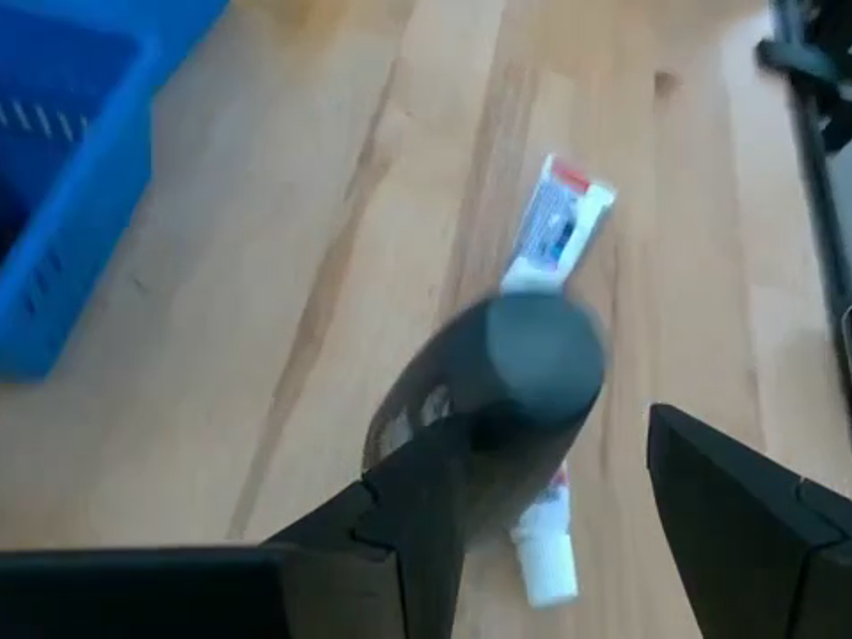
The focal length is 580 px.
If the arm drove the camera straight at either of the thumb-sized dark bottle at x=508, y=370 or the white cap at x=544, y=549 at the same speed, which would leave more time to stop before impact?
the white cap

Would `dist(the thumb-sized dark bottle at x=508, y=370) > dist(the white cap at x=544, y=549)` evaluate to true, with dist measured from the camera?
no

